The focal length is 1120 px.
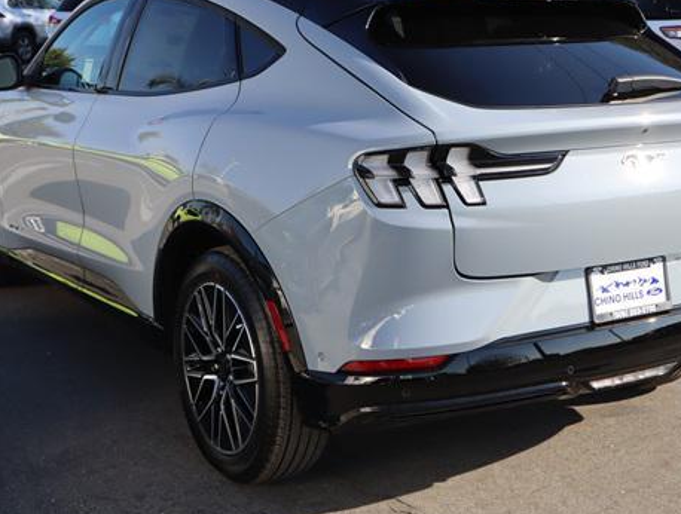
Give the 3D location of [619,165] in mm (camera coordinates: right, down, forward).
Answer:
(872, -286, 3458)

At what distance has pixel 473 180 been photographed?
3247 millimetres

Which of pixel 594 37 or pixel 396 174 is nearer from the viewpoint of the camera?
pixel 396 174

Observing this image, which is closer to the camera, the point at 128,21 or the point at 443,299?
the point at 443,299

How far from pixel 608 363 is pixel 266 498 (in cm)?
125

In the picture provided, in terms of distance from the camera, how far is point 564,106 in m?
3.46

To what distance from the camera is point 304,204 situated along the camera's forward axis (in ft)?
11.1

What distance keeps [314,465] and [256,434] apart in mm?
391

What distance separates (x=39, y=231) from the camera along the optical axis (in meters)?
5.36

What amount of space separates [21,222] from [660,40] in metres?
3.19

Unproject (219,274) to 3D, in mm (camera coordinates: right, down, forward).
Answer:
(-408, 57, 3783)

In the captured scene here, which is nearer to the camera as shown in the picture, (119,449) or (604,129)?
(604,129)

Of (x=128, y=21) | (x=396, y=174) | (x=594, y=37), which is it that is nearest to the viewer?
(x=396, y=174)

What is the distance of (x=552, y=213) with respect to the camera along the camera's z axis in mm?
3320

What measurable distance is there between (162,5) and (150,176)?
0.80 m

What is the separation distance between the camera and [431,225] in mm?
3189

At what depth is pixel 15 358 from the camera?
212 inches

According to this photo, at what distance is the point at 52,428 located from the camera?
14.8 ft

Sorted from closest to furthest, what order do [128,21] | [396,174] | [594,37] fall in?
[396,174] → [594,37] → [128,21]

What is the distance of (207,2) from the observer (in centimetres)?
423

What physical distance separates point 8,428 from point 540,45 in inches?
101

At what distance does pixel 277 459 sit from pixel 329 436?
0.62ft

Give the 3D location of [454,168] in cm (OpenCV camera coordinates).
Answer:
(33, -26, 323)
